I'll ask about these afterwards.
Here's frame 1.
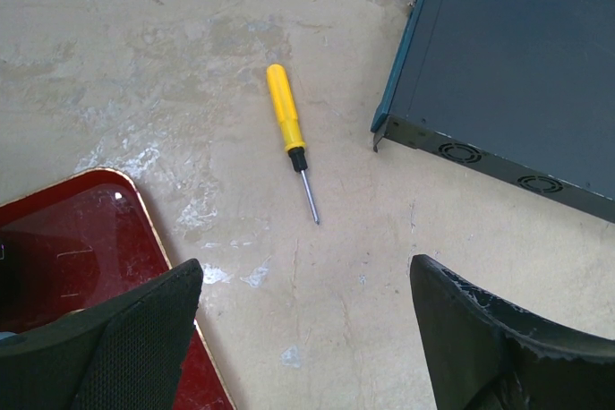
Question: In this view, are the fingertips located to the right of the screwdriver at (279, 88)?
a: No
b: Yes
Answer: b

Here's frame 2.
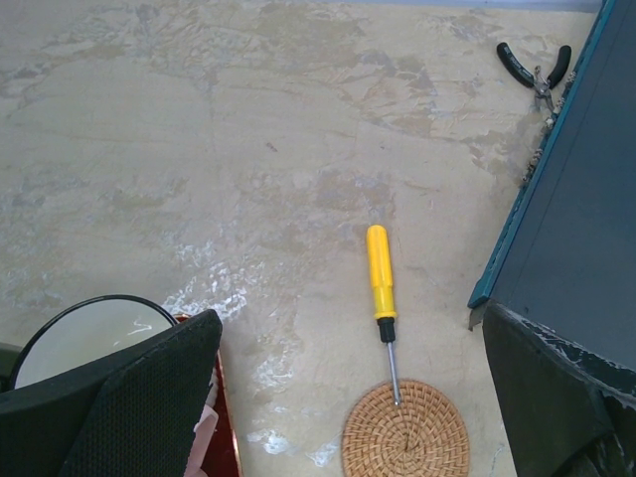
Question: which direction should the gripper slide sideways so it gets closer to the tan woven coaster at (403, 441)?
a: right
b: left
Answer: a

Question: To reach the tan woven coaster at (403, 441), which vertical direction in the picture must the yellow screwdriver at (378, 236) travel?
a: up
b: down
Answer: b

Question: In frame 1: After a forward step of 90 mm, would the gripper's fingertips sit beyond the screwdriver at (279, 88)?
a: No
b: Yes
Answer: a

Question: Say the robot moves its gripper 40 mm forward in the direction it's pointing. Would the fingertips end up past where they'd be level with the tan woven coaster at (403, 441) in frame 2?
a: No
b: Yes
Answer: b

